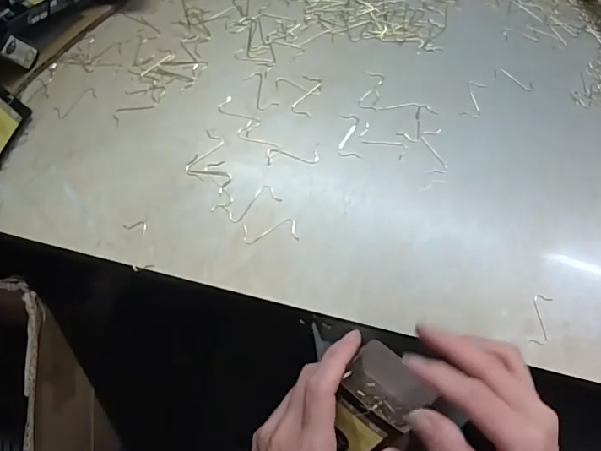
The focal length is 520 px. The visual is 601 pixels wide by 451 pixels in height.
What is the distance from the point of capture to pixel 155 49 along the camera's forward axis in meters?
0.435

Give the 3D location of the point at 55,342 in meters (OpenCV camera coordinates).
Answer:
(-0.231, 0.096, 0.436)

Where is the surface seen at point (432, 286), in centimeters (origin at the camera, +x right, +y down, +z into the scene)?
(9.4, 4.3, 36.0)

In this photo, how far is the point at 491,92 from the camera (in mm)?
421

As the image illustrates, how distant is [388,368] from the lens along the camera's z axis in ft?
1.029

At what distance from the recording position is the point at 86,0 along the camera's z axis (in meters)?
0.433

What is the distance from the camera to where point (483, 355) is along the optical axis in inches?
10.90

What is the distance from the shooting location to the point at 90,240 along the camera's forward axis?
376mm

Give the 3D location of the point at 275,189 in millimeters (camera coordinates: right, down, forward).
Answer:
(-18, -27, 385)

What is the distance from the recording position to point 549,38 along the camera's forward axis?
0.446 meters

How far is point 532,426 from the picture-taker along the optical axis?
241 mm

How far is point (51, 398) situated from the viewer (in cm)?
42.0
